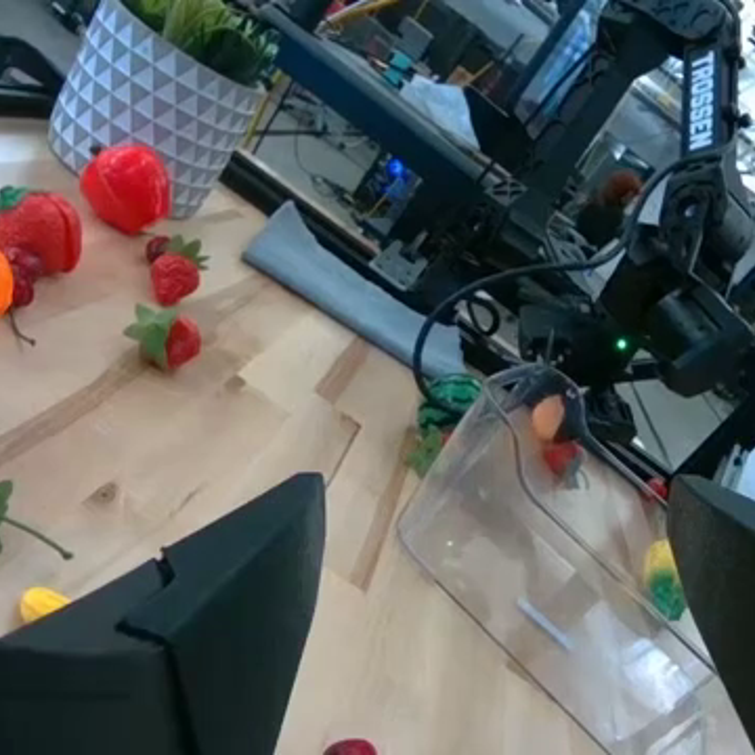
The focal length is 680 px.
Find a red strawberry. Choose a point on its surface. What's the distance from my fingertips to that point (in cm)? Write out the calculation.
Where the fingertips would meet: at (500, 503), depth ≈ 11.0 cm
Red strawberry: at (164, 332), depth ≈ 33.1 cm
Ahead = object depth − fingertip depth = 33.1 − 11.0 = 22.1 cm
Right of the fingertips ≈ -14.4 cm
Down from the fingertips ≈ -4.4 cm
Distance = √(ahead² + right² + down²) = √(22.1² + (-14.4)² + (-4.4)²) = 26.7 cm
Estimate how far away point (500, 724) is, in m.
0.276
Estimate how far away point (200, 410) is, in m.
0.315
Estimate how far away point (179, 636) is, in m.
0.059
